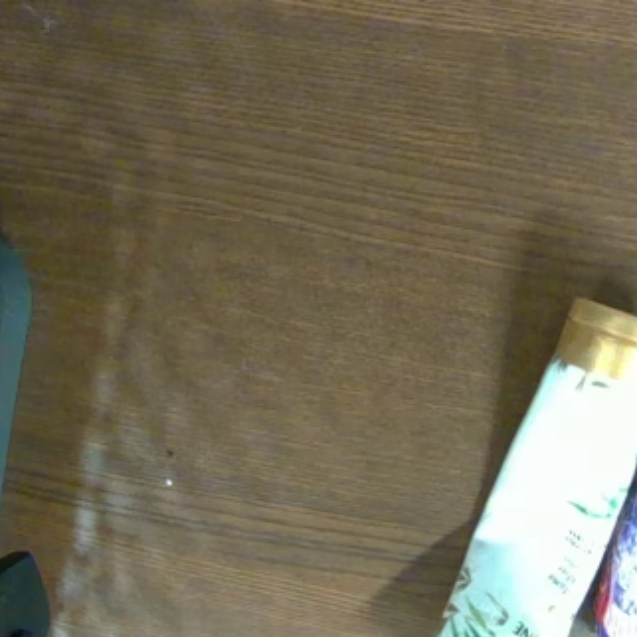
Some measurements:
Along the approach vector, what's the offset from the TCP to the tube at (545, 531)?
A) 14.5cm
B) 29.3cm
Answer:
A) 14.5cm
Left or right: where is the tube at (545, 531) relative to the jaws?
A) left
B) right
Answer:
B) right
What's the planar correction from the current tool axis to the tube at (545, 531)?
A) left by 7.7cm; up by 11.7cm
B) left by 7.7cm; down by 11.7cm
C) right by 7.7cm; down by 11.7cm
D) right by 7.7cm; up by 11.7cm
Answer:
C) right by 7.7cm; down by 11.7cm
